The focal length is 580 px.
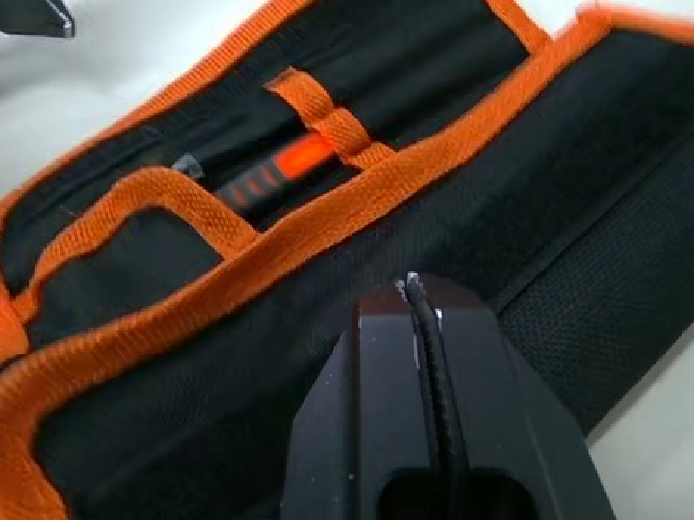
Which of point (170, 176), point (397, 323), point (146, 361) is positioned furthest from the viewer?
point (170, 176)

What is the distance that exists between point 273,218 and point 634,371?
3.28 inches

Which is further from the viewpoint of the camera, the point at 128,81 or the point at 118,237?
the point at 128,81

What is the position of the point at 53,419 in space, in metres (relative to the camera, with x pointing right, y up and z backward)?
(-0.053, -0.029, -0.104)

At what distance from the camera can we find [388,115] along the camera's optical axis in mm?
153

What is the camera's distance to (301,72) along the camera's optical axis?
16.3 centimetres

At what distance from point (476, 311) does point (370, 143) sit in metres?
0.083

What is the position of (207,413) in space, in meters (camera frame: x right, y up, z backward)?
(-0.025, -0.027, -0.102)

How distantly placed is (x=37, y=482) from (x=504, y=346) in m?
0.080

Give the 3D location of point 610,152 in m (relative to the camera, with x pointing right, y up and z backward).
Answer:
(0.057, 0.023, -0.125)

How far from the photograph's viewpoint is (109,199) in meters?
0.144

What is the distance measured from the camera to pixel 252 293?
120 mm

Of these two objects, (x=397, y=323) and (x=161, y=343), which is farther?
(x=161, y=343)

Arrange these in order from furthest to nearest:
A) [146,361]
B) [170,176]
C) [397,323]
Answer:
[170,176]
[146,361]
[397,323]

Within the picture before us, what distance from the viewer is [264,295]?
12.0 centimetres

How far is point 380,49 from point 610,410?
0.111 metres

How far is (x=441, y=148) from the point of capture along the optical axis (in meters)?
0.135

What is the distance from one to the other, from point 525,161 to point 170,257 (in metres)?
0.082

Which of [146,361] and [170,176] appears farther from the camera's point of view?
[170,176]

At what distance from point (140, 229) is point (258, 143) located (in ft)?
0.124

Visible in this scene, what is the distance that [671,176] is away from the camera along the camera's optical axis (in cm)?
12.2

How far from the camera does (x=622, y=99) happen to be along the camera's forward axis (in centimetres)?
13.2

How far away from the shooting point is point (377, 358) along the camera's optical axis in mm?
70
